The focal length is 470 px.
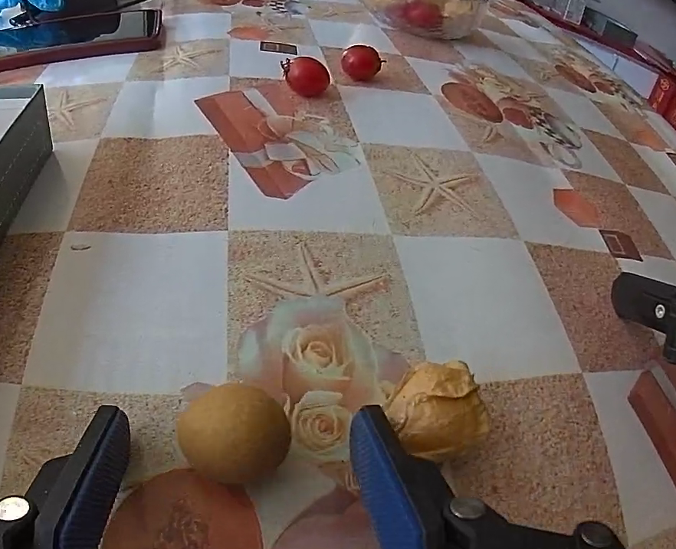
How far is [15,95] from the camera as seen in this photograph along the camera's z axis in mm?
161

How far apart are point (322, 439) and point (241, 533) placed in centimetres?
3.4

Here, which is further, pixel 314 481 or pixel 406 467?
pixel 314 481

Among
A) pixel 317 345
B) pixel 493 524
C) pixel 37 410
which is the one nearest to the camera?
pixel 493 524

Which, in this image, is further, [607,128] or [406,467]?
[607,128]

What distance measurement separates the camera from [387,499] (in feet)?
0.28

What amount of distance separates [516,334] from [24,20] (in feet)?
1.43

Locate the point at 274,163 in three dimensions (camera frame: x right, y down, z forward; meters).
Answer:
(-0.026, -0.048, 0.200)

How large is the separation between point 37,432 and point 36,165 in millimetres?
123

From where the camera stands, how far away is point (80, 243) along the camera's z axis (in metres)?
0.15

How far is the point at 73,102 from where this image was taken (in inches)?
8.52

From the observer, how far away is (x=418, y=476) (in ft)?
0.28

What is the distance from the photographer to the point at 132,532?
0.313ft

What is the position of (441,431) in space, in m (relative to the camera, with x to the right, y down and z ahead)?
(0.027, 0.038, 0.111)

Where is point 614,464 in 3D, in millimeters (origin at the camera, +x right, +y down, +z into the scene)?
(100, 62, 134)

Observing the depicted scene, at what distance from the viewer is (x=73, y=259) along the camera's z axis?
0.15 meters

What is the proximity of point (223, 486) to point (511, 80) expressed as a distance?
357mm

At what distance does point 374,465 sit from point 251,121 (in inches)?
7.05

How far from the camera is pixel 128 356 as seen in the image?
12.7 centimetres

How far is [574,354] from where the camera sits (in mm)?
163

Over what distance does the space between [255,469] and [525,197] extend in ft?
0.61

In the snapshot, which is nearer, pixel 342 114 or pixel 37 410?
pixel 37 410

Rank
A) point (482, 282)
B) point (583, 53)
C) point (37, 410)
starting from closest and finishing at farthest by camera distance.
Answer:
point (37, 410) < point (482, 282) < point (583, 53)
